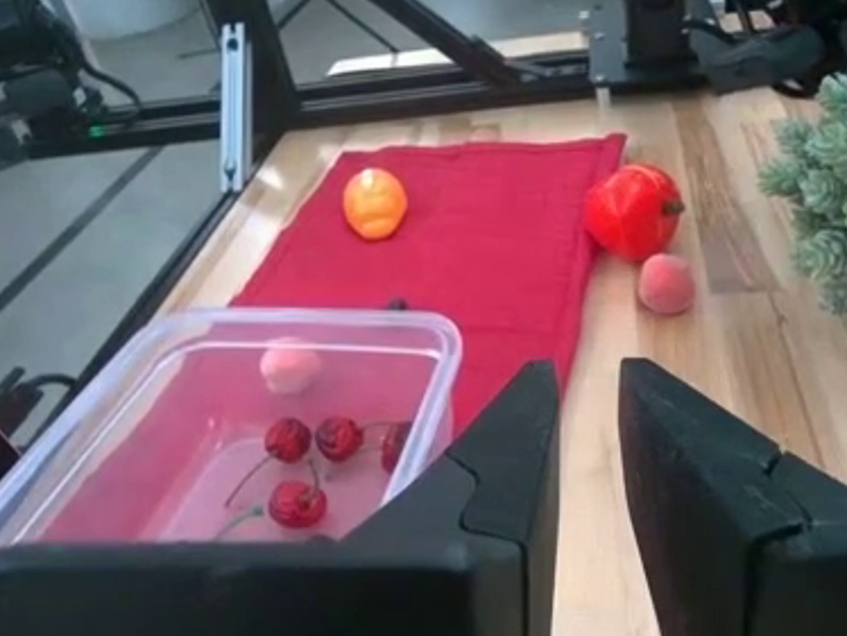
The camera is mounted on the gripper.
Tell me the width of the orange oval fruit in the real world.
49 millimeters

I'm trying to tell which is farther from the camera, the small red cherry seen at (x=297, y=501) or the orange oval fruit.
The orange oval fruit

